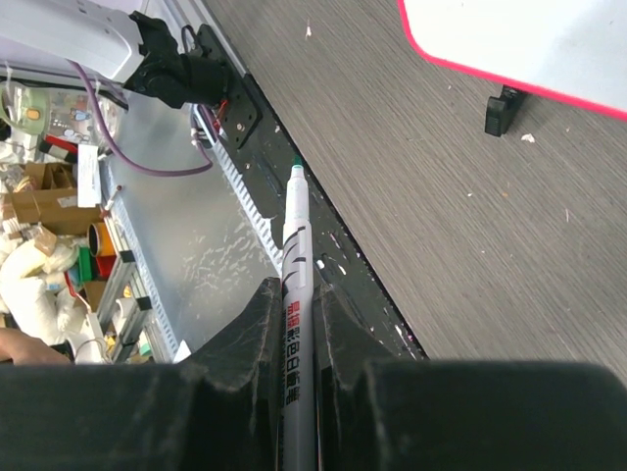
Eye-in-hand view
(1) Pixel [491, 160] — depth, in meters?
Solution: 0.350 meters
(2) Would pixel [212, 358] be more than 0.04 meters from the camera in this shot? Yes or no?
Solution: yes
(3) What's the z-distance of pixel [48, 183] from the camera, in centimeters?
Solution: 302.5 centimeters
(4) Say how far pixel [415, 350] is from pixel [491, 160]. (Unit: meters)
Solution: 0.192 meters
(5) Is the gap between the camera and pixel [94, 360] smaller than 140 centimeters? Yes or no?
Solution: yes
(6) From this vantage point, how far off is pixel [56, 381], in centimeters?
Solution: 3.3 centimeters
